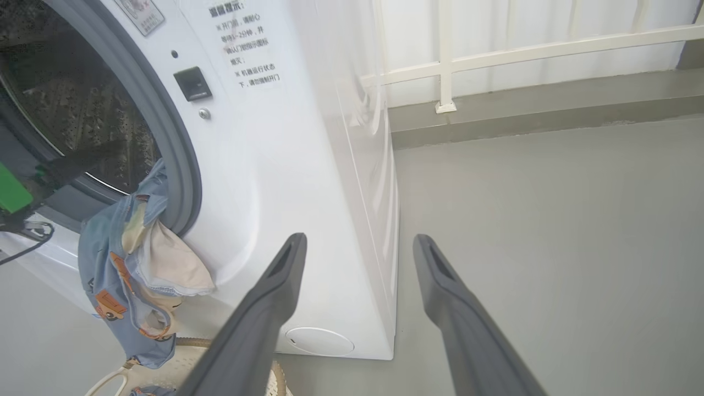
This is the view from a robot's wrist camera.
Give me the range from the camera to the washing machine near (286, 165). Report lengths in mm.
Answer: about 214 mm
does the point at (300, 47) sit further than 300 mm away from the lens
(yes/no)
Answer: no
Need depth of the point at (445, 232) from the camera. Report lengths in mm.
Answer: about 649 mm
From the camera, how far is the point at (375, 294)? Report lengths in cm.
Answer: about 32.7 cm
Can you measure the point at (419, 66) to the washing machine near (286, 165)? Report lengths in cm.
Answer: about 94.3 cm
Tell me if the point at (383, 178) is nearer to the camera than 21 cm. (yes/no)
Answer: no
